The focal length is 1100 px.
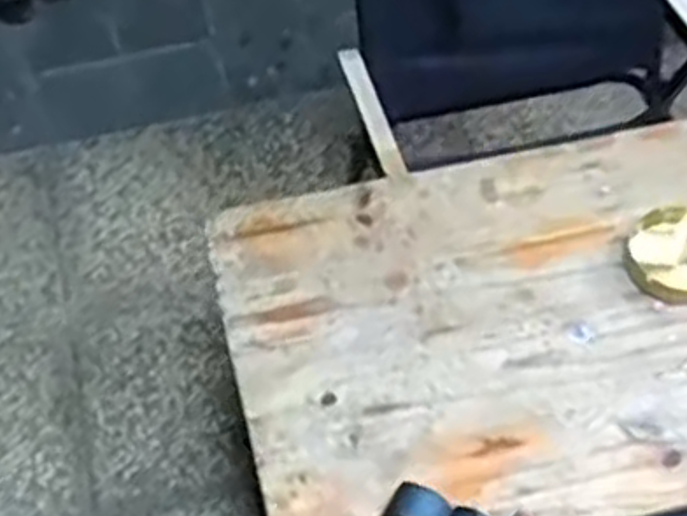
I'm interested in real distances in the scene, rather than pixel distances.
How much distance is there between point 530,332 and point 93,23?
1349mm

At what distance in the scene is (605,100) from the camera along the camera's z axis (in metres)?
2.045

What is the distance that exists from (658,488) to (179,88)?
1324mm

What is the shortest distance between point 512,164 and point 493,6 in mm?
397

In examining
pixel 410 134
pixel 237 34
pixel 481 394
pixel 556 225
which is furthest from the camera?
pixel 237 34

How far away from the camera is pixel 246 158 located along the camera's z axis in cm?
204.1

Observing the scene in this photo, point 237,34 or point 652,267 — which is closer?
point 652,267

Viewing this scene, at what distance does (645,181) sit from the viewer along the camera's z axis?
138.6 centimetres

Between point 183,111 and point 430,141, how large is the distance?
481mm

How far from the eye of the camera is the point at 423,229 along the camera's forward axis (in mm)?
1328

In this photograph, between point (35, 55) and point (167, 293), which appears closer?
point (167, 293)

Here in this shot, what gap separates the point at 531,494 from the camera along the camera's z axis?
1132 mm

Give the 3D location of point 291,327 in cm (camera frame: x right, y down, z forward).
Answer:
(-5.9, 7.9, 125.4)

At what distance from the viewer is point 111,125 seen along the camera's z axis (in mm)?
2112

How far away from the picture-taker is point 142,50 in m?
2.200

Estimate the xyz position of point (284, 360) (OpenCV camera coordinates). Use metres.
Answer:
(-0.066, 0.115, 1.227)

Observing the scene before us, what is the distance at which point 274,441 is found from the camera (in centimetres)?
116.2

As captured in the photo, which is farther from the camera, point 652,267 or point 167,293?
point 167,293

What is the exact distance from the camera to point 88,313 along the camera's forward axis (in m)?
1.852

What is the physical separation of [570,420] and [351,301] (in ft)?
0.910

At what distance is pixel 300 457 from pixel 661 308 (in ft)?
1.471

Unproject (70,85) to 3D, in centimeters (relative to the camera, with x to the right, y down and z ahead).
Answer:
(-53.1, -33.6, 213.4)

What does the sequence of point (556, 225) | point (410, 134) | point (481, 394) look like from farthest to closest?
point (410, 134), point (556, 225), point (481, 394)
